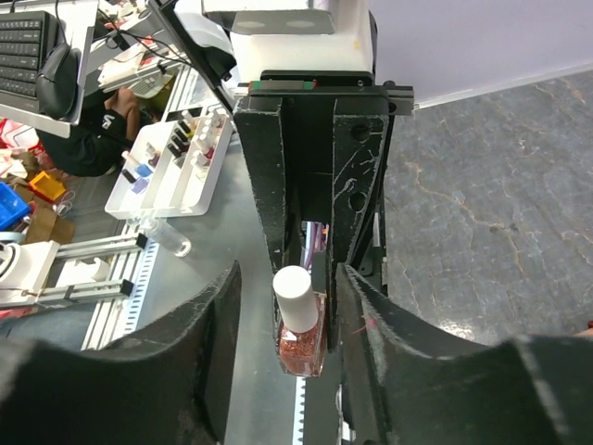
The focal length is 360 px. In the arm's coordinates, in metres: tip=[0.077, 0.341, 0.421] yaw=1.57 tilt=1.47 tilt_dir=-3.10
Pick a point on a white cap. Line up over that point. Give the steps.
White cap: at (291, 283)
Where the gripper would land: (290, 273)
Gap right in the image ≈ 0.001 m
Gap up in the image ≈ -0.004 m
Image right, in the arm's axes = (cos(yaw), sin(yaw)) = (cos(1.57), sin(1.57)) = (0.001, 1.000)
Image up, in the arm's axes = (-sin(yaw), cos(yaw)) = (-1.000, 0.001)
Move = gap right × image right + gap up × image up = 0.001 × (0.001, 1.000) + (-0.004) × (-1.000, 0.001) = (0.004, 0.001) m
Target = tip + move = (0.077, 0.341) + (0.004, 0.001) = (0.081, 0.342) m
Distance to move = √(0.004² + 0.001²) = 0.004 m
Lined up before moving (within 0.02 m)? 0.004 < 0.02, so yes
